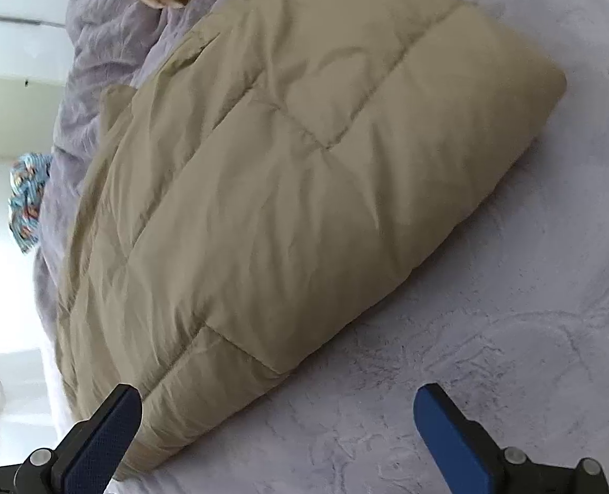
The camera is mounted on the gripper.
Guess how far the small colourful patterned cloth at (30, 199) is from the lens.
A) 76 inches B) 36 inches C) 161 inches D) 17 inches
B
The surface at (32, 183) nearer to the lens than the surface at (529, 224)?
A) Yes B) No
B
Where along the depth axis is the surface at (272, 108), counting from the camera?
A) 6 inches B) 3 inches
A
